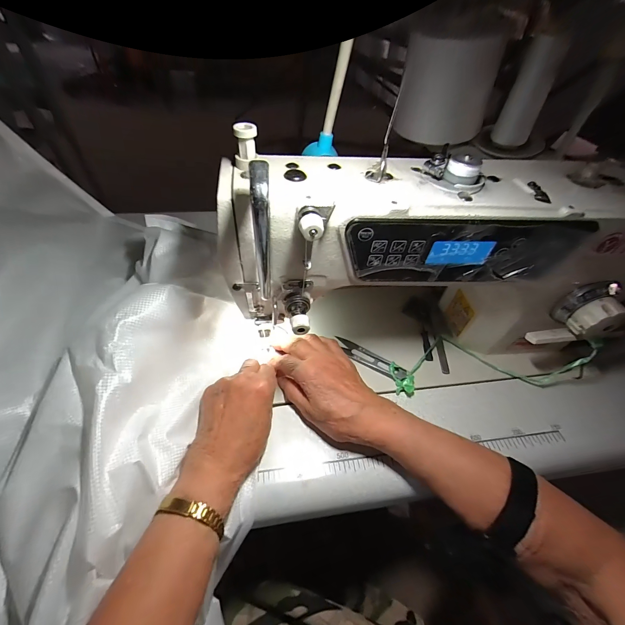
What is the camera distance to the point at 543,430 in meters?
0.34

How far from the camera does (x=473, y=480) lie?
0.26 metres

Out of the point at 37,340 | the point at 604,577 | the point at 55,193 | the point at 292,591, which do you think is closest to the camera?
the point at 604,577

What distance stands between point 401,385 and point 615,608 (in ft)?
0.72

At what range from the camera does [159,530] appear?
221mm

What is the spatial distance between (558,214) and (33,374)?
0.48 m

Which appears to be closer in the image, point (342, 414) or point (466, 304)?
point (342, 414)

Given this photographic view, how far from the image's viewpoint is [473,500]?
0.846 ft

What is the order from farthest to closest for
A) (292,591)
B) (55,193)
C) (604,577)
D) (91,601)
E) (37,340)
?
(55,193)
(292,591)
(37,340)
(604,577)
(91,601)

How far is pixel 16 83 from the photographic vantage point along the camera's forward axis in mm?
1187

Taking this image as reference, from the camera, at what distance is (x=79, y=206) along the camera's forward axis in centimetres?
47.4

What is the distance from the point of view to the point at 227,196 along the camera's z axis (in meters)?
0.21

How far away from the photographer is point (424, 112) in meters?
0.50

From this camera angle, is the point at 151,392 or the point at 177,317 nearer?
the point at 151,392

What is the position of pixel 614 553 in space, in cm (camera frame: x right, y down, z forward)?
(23.2, 18.5, 23.3)

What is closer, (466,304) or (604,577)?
(604,577)

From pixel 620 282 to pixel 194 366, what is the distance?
440 millimetres

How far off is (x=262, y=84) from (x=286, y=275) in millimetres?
1880

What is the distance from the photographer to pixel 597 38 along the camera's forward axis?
1.528 ft

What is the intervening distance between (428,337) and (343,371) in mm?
153

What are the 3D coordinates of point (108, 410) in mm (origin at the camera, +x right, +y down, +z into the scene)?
(-156, 75, 232)

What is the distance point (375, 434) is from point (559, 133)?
588 millimetres

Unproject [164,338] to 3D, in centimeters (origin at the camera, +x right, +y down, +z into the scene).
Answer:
(-14.4, 2.5, 29.5)
